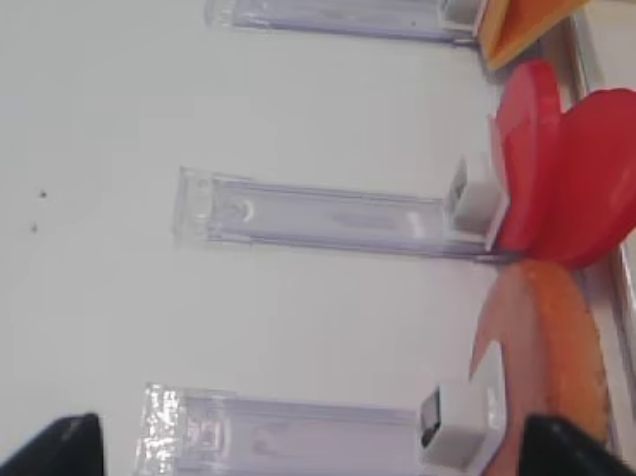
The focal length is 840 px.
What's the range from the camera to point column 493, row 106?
0.457 m.
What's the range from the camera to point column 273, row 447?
0.332 m.
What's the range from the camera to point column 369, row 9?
0.491 m.
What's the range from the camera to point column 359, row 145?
0.430 m.
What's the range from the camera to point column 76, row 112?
0.424 m.
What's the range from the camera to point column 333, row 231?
0.397 m.
